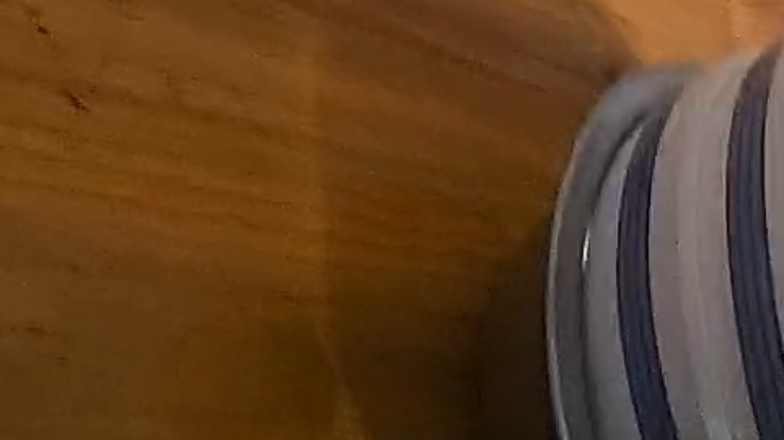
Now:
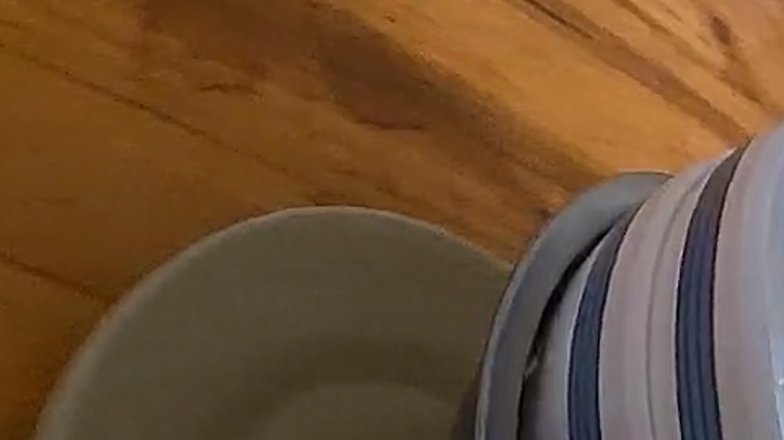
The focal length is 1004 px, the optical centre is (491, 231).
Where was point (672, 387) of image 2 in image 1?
moved
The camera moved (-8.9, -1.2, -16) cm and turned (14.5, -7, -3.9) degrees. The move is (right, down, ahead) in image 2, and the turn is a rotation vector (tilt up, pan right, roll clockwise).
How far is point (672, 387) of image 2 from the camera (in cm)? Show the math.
In image 1: it moved, so can't triangulate
Estimated depth ≈ 11.9 cm
